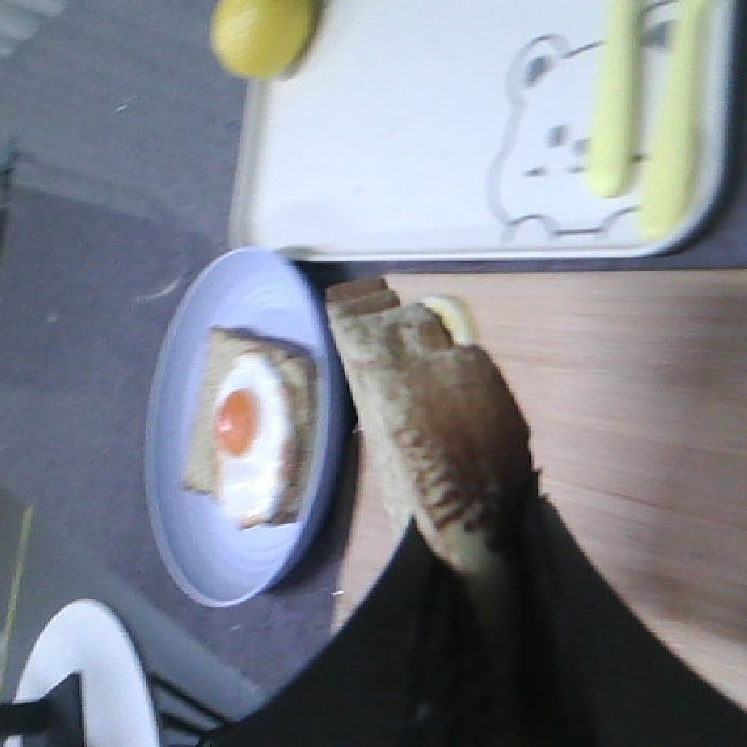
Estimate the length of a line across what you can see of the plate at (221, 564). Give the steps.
Real size ≈ 21.1 cm
Opposite edges: (238, 602), (255, 250)
Size in the image = √((255 - 238)² + (602 - 250)²) = 352 px
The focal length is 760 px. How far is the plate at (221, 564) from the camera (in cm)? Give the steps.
Distance from the camera = focal length × real size / size in the image = 760 × 21.1 / 352 = 45.6 cm
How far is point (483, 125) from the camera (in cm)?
38.7
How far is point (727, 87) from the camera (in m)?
0.288
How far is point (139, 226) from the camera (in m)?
0.697
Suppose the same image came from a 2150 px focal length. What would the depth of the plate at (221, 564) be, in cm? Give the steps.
Distance from the camera = focal length × real size / size in the image = 2150 × 21.1 / 352 = 128.9 cm
